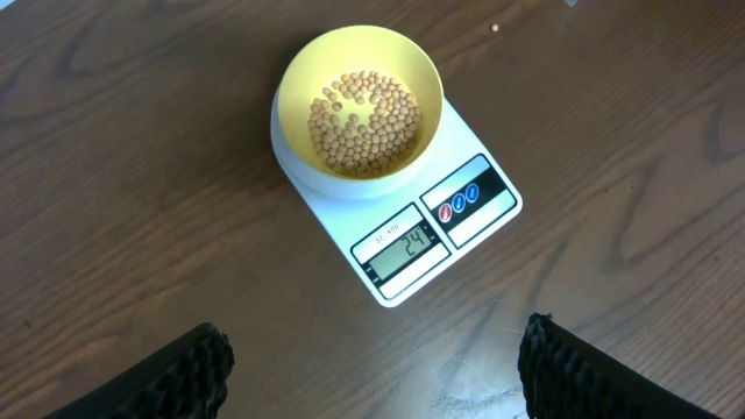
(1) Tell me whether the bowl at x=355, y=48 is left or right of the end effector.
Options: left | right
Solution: left
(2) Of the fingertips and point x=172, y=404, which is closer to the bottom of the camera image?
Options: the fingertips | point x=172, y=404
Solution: point x=172, y=404
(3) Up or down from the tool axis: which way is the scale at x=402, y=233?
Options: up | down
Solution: down
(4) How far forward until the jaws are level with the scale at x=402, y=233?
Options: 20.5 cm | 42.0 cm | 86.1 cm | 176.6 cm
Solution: 20.5 cm
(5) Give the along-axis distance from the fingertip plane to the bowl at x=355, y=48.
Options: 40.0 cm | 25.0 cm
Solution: 25.0 cm
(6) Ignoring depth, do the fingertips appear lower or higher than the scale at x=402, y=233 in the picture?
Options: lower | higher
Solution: lower
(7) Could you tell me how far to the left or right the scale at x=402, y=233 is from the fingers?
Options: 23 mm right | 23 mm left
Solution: 23 mm right
